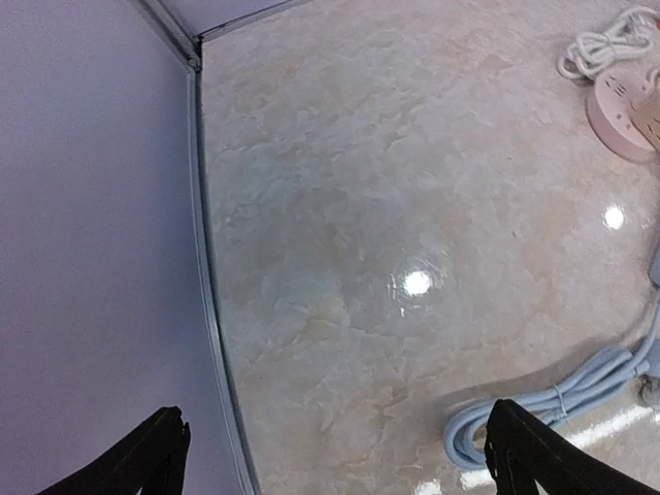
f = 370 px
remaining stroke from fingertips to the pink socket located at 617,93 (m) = 0.238
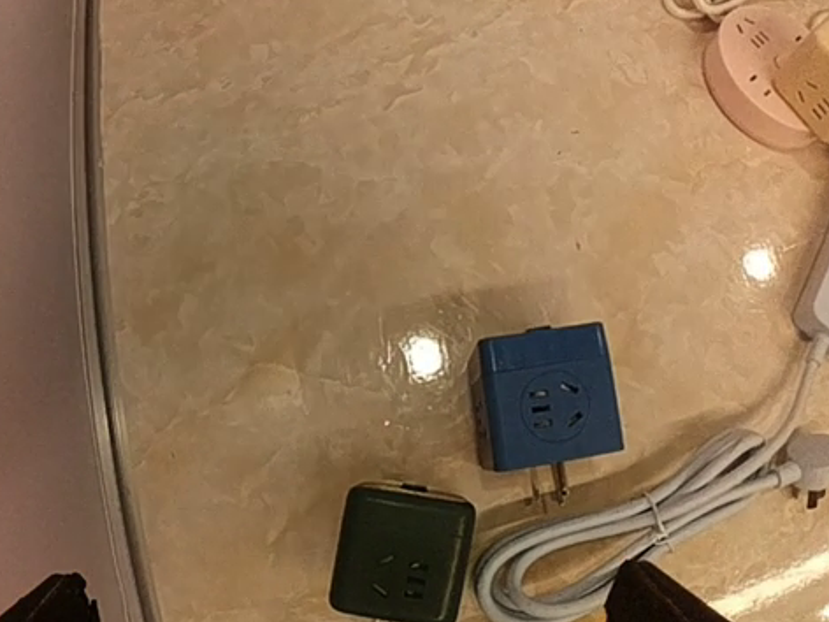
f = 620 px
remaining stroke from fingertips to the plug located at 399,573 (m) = 0.108
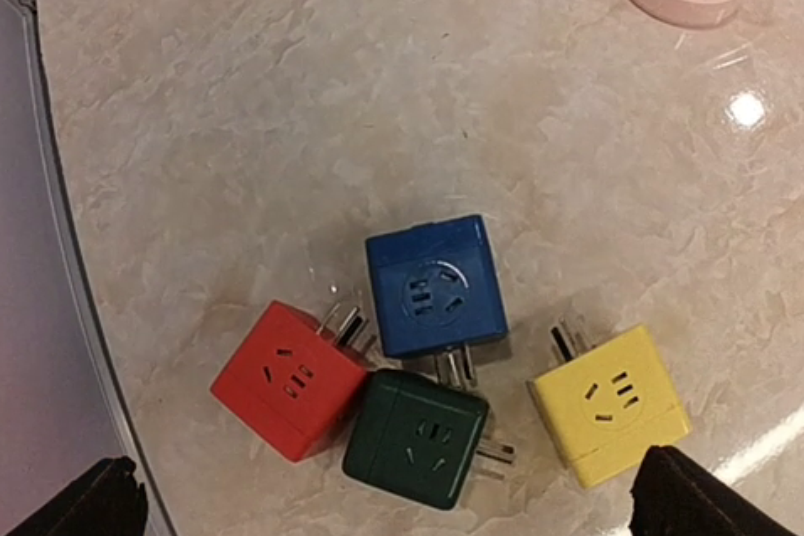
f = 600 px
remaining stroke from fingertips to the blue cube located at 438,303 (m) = 0.161
